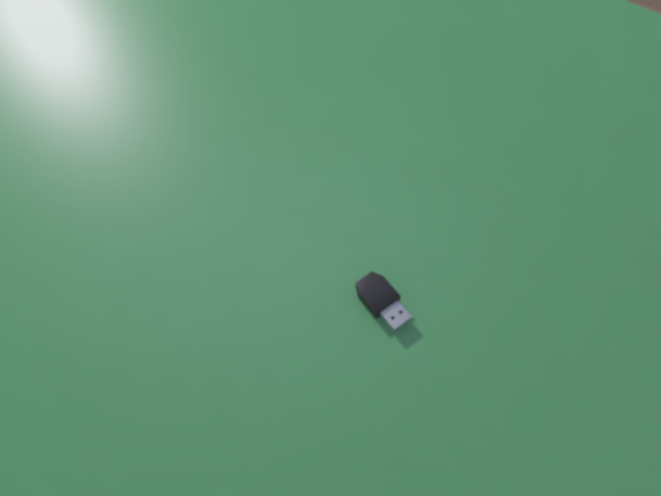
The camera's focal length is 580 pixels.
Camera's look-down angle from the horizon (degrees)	60
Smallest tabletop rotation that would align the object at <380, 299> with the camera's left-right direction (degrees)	54
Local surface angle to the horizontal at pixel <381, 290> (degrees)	0
